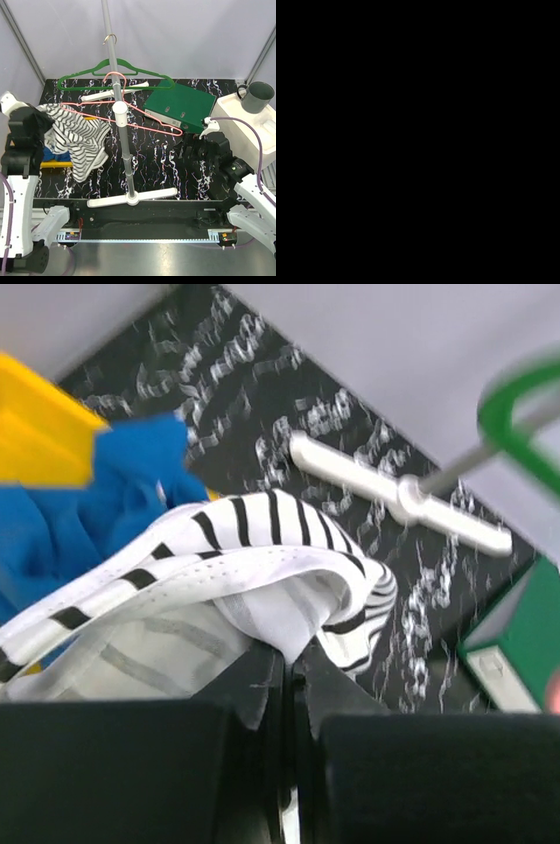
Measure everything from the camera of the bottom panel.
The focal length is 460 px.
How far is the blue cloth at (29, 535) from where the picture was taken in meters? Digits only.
0.355
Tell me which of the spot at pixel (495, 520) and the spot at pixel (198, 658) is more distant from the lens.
spot at pixel (495, 520)
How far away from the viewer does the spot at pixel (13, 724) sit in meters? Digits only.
0.033
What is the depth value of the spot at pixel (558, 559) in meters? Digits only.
0.742
